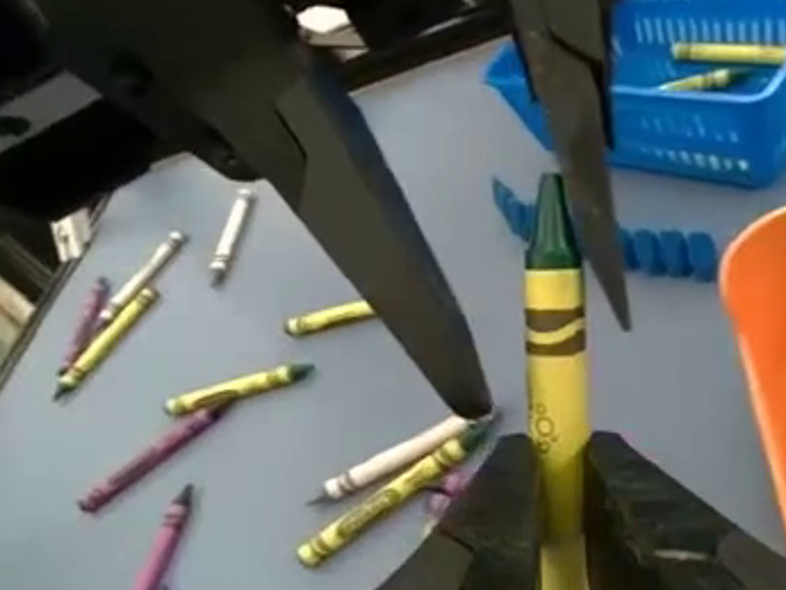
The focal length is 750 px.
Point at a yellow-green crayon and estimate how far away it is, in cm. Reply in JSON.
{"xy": [338, 534], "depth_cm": 29.5}
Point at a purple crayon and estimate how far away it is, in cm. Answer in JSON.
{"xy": [190, 427], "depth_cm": 38.0}
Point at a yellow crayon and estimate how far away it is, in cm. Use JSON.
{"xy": [301, 329], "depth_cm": 39.2}
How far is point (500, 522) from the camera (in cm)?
7.7
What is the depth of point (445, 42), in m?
0.527
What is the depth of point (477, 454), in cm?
29.8
